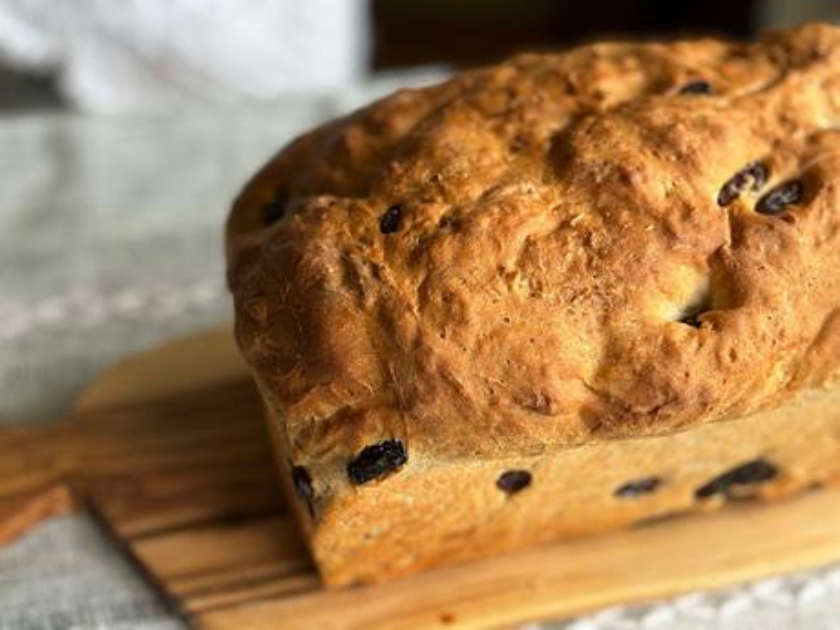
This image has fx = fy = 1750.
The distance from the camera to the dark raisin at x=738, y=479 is 41.3 cm.
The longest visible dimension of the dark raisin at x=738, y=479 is 2.0 cm.
